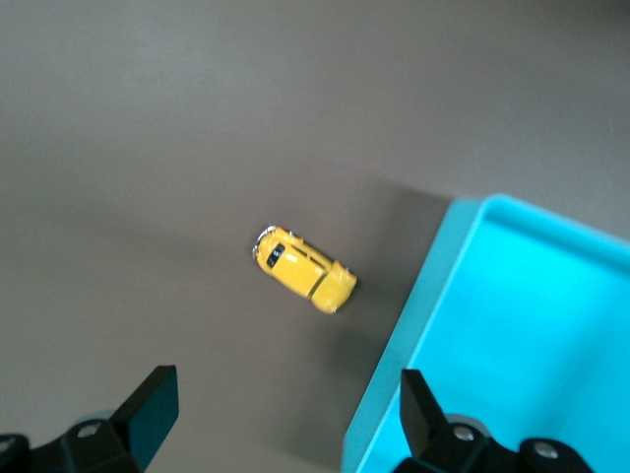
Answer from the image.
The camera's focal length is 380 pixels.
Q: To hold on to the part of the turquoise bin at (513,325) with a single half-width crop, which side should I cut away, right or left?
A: left
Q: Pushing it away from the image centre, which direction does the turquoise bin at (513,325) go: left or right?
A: right
